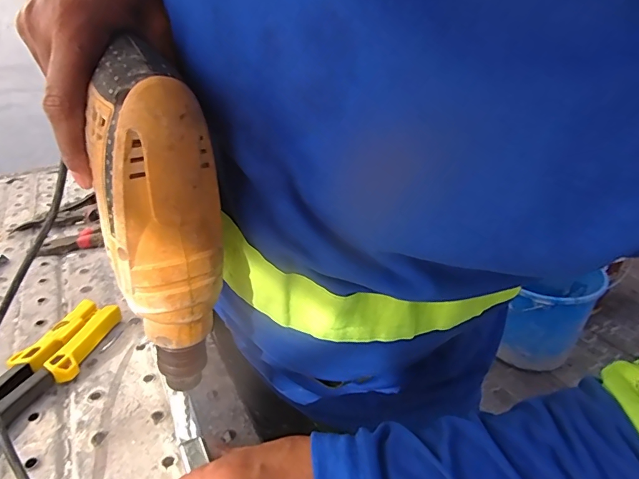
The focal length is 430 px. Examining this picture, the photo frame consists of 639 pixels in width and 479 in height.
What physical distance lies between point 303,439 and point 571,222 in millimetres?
209

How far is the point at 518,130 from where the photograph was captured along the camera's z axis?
0.497ft

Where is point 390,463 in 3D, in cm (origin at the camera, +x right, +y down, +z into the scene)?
(4.2, 13.5, 26.3)

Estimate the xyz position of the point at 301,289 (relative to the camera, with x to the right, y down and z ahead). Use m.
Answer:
(-0.012, 0.031, 0.265)

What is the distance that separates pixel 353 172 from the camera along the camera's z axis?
0.194 m

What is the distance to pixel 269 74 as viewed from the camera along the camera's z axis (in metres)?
0.195

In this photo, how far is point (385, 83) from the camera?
0.532ft

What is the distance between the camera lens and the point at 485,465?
0.253 meters

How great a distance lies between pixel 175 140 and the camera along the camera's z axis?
0.196 metres

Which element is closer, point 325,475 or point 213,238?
point 213,238

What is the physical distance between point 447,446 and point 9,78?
1485 mm

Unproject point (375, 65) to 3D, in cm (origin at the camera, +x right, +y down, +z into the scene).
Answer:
(2.0, -6.5, 16.0)

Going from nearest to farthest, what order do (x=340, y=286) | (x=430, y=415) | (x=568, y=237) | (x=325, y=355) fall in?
(x=568, y=237), (x=340, y=286), (x=325, y=355), (x=430, y=415)

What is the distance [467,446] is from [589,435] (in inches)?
2.53

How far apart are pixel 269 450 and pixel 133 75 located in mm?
232

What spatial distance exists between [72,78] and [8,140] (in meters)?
1.340

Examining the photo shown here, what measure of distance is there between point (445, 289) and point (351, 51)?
140 millimetres

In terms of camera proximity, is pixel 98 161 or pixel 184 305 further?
pixel 184 305

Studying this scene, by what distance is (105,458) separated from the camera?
1.116 feet

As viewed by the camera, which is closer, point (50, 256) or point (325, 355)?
point (325, 355)

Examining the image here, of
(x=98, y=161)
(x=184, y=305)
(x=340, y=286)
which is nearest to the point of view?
(x=98, y=161)

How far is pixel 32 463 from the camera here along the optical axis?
0.334 metres

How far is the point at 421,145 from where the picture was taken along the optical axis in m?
0.169
